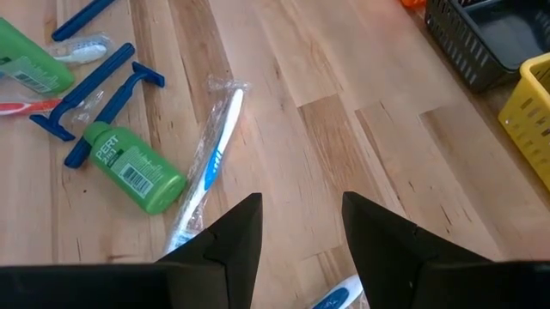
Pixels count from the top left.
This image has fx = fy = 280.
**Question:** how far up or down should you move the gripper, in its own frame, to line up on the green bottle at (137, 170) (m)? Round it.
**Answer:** Down: 0.03 meters.

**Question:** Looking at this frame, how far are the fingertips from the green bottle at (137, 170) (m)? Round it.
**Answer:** 0.16 meters.

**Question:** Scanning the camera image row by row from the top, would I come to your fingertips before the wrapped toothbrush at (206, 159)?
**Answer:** No.

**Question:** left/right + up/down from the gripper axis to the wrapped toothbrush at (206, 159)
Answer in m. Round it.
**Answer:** Left: 0.07 meters, down: 0.03 meters.

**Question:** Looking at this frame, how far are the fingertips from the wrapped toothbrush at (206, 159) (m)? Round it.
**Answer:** 0.14 meters.

